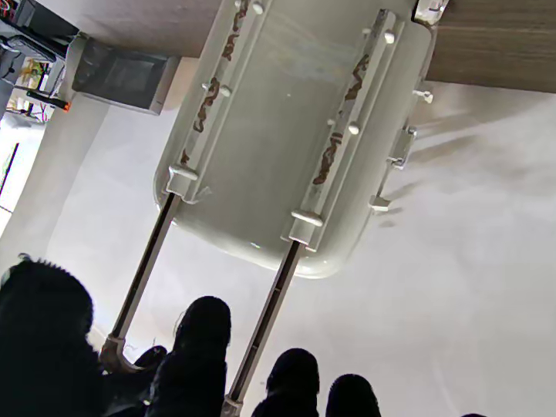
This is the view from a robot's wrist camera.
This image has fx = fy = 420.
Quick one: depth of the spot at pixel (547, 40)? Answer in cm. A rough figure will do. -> 38 centimetres
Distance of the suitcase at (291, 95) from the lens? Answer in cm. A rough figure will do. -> 30 centimetres
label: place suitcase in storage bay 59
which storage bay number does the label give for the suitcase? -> bay 59
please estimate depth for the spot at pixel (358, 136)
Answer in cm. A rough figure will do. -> 30 centimetres
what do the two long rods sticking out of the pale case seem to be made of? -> metal
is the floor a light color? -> yes, the floor is a pale whitish color.
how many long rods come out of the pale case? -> there are two long rods.
